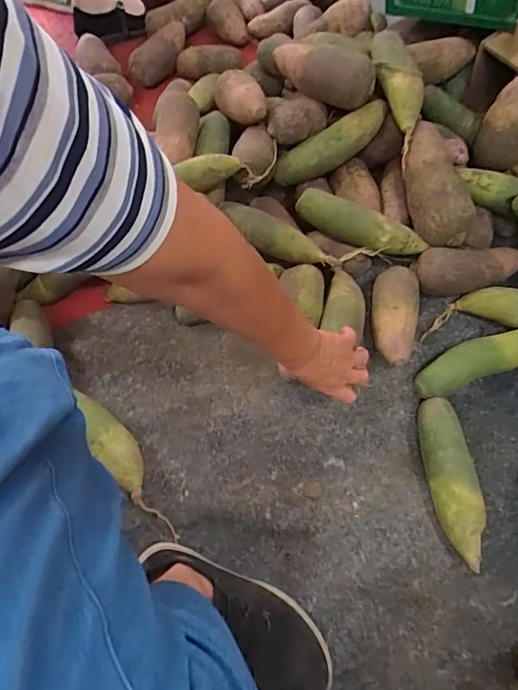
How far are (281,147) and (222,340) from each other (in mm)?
335

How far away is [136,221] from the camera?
0.226 metres

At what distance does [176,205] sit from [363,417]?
1.505 ft

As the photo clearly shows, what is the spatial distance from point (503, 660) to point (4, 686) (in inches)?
21.01

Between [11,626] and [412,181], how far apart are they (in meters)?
0.704

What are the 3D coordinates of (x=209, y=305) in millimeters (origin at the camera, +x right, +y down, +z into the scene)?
(-36, -29, 328)

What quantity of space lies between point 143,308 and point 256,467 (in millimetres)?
313

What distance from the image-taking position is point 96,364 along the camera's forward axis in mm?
695

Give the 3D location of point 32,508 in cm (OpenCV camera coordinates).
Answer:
(-11.4, 8.3, 22.5)

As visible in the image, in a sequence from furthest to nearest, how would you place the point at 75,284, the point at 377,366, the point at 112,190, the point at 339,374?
1. the point at 75,284
2. the point at 377,366
3. the point at 339,374
4. the point at 112,190

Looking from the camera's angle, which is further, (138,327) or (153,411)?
(138,327)

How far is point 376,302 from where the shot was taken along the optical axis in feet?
2.139

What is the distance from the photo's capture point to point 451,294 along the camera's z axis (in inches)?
26.65

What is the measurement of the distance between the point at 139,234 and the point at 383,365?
0.498 meters

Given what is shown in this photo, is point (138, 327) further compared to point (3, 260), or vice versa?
point (138, 327)

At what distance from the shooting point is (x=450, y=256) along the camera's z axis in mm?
648

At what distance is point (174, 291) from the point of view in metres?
0.308

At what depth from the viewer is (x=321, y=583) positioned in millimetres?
537

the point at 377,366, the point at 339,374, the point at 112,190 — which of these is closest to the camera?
the point at 112,190

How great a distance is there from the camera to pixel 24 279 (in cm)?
70.6

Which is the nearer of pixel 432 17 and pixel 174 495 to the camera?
pixel 174 495

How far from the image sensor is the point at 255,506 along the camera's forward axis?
22.66 inches

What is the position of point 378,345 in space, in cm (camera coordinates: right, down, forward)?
(16.7, 0.1, 62.4)
